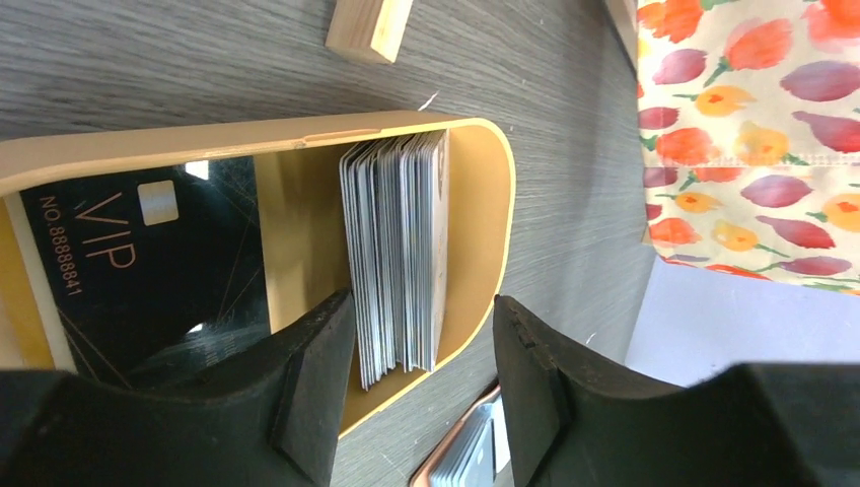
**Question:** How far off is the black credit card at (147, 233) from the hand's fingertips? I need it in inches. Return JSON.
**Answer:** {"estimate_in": 3.2}

